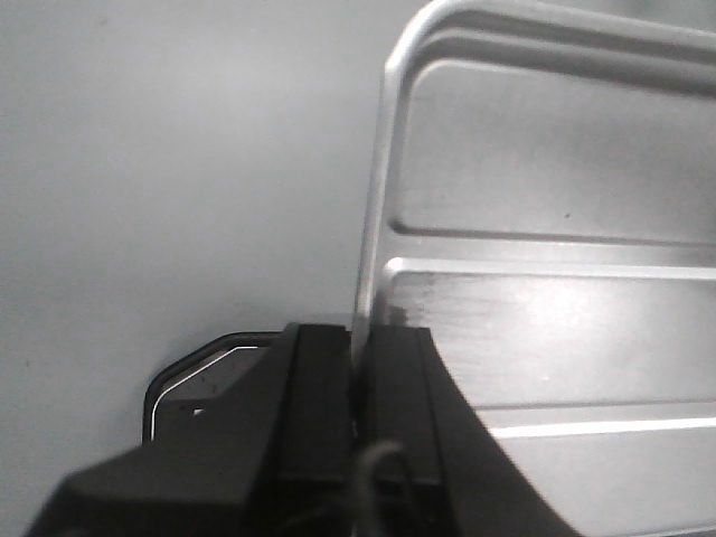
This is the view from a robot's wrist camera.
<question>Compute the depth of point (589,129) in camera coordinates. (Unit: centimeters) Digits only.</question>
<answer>16.2</answer>
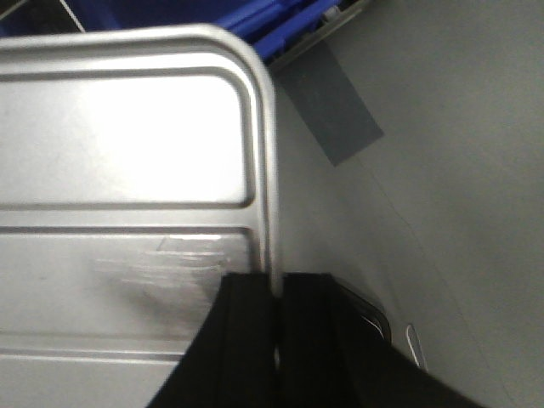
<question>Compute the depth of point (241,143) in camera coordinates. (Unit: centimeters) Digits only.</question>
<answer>11.7</answer>
